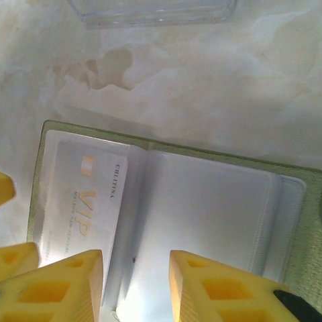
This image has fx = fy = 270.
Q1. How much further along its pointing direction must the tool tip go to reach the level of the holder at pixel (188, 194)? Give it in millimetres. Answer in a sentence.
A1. Along the tool axis, the holder at pixel (188, 194) sits beyond the tool tip by 43 millimetres.

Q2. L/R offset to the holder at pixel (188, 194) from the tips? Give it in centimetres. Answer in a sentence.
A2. Taken left-right from the claw, the holder at pixel (188, 194) is located 2.6 centimetres to the right.

